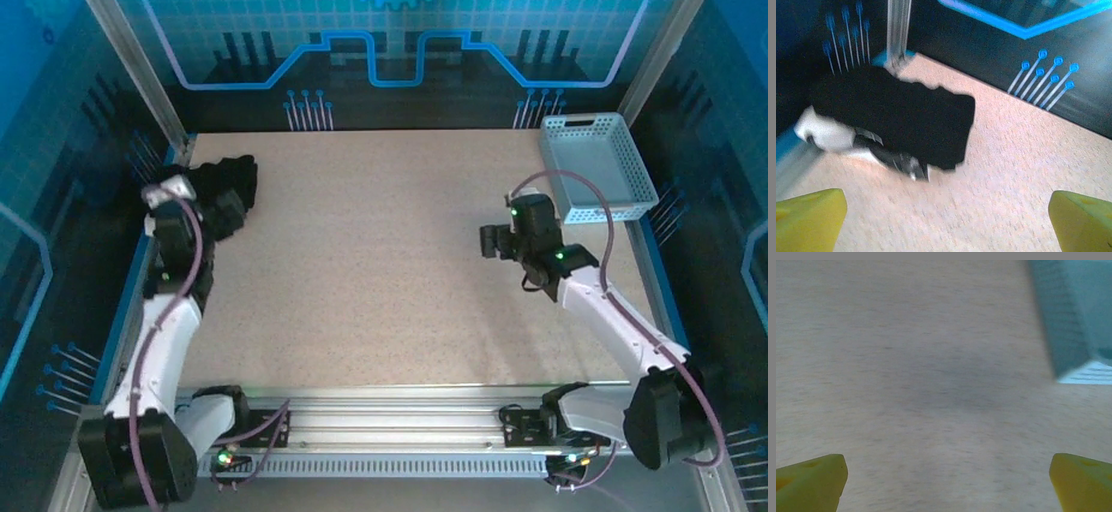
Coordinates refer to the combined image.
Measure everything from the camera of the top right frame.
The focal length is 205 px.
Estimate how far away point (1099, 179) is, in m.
0.422
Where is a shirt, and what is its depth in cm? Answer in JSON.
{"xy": [907, 118], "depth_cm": 32.2}
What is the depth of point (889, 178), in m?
0.324
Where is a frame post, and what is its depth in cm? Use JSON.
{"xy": [898, 31], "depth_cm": 50.7}
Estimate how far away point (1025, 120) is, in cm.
47.9
